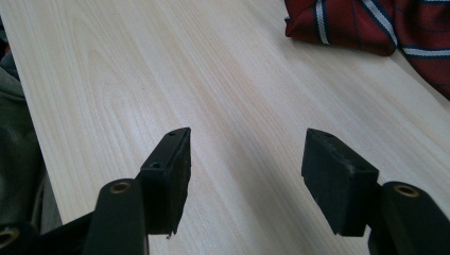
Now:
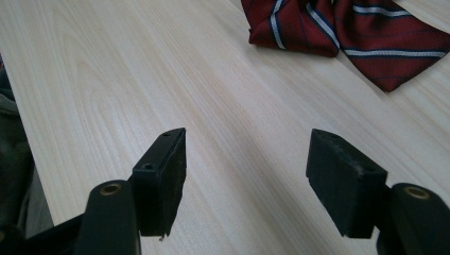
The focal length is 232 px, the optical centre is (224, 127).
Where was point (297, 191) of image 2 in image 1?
hidden
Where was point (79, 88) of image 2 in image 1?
[90, 80]
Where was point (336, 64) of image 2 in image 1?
[390, 64]
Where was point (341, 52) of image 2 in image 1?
[397, 51]
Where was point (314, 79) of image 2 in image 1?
[362, 81]
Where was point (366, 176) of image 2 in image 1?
on the gripper
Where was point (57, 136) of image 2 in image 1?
[68, 133]
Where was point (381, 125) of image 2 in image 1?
[444, 142]
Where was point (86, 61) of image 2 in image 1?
[98, 49]
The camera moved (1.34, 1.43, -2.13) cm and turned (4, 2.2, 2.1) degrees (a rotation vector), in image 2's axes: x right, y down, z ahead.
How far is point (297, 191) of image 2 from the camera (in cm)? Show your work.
In image 1: hidden, so can't triangulate
Depth by eye ≈ 14.9 cm
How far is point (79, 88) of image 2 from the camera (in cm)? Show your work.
In image 1: (90, 80)
Lens distortion: small
Without the rotation = (90, 80) rotated by (-4, -2.2, -2.1) degrees = (78, 101)
Disparity in y = 101 - 88 = 13 px
Pixels from centre = 101 - 127 = -26 px
Depth = (focal length * move down - pixels from centre * move ahead) / disparity = (232 * 1.43 - (-26) * (-2.13)) / 13 = (331.76 - 55.38) / 13 = 276.38 / 13 = 21.3 cm
